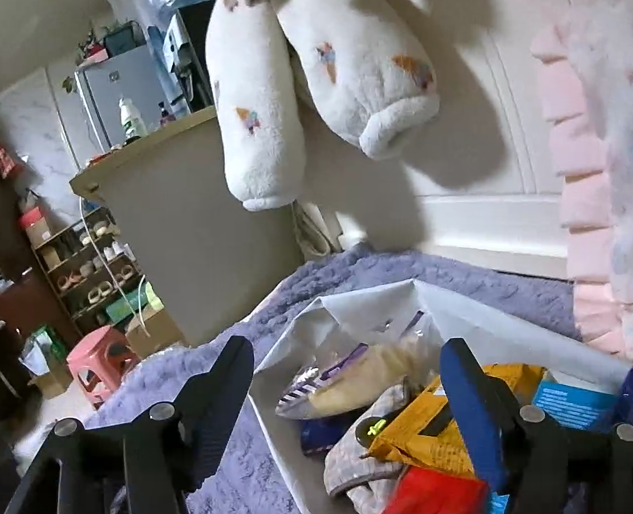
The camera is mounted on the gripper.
What's the depth to the spot at (x=76, y=335)? A rough figure will do. approx. 1982 mm
Find any hanging white sleeves. Give the pixel, then the depth in millimeters. (x=317, y=93), 388 mm
What's the depth to the spot at (x=365, y=60)? A rough figure will do. approx. 309 mm
